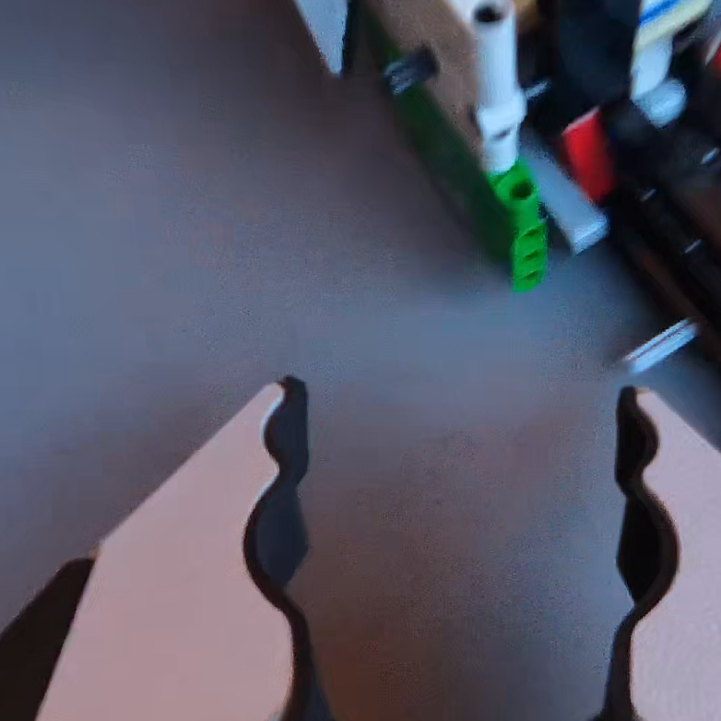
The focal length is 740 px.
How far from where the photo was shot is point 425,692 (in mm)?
154

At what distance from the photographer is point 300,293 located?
197mm

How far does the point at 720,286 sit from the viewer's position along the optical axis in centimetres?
14.3

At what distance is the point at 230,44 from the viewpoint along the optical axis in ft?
0.753

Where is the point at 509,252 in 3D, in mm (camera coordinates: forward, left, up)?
(164, -34, 22)

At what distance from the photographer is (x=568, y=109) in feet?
0.462

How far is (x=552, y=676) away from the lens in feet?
0.480

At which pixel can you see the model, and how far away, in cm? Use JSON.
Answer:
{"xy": [591, 41], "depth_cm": 12.7}

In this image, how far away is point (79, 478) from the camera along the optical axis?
0.199m

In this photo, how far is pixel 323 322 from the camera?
7.57 inches
